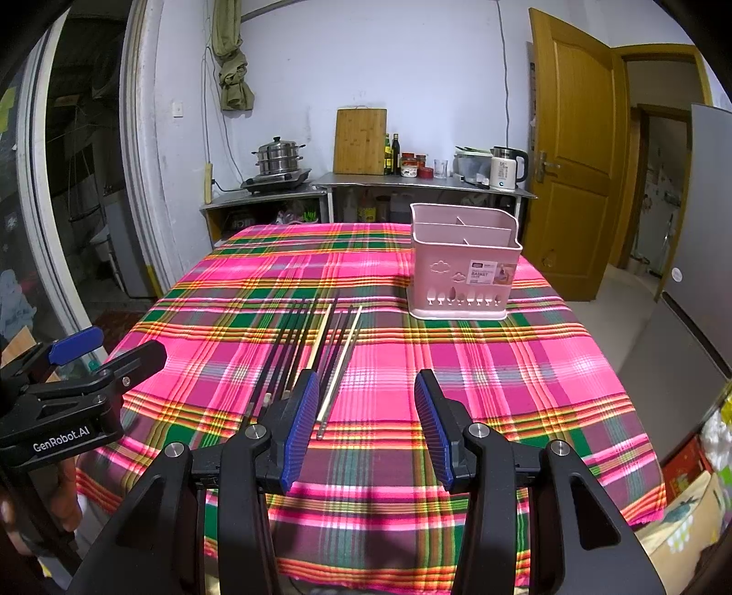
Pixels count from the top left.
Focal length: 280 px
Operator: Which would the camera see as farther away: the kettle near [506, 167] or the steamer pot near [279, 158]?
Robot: the steamer pot
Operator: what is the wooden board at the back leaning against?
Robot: the white wall
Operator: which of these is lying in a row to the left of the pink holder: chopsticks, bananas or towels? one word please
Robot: chopsticks
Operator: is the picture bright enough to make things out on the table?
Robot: yes, the table is well lit and easy to see.
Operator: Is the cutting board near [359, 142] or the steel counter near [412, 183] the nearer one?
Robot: the steel counter
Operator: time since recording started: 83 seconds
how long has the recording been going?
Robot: 83 seconds
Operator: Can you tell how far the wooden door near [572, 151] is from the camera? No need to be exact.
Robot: 1118 mm
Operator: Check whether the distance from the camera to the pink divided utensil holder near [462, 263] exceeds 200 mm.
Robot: yep
